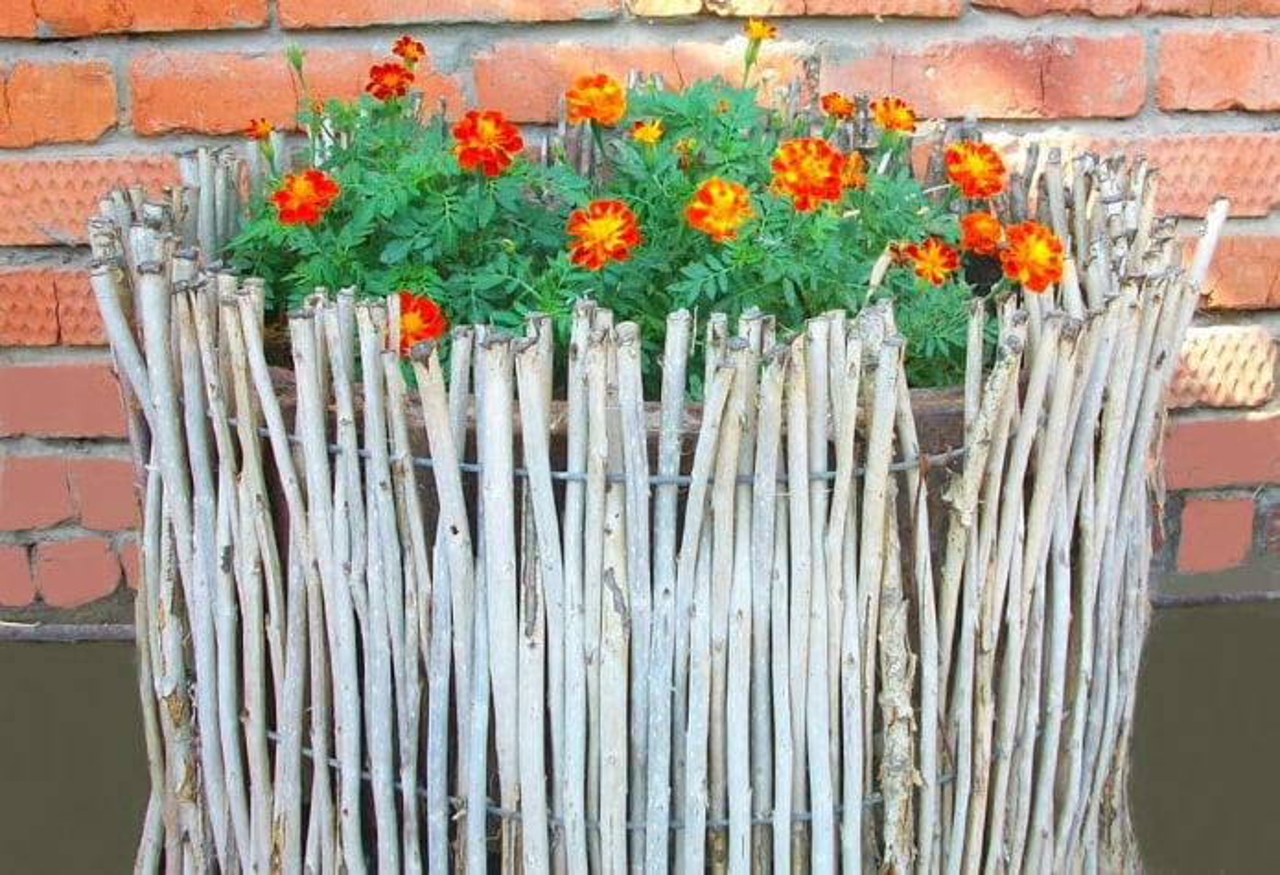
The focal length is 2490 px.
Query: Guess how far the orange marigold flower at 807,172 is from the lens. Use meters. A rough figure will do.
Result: I'd say 1.54 m.
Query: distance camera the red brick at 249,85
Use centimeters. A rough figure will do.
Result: That's 198 cm.
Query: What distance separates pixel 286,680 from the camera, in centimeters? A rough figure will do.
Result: 155 cm from the camera.
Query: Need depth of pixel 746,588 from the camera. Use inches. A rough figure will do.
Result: Pixel 746,588 sits about 58 in away.
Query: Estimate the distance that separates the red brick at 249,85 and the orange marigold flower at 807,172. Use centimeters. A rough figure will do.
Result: approx 62 cm
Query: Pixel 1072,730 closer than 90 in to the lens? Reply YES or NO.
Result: YES
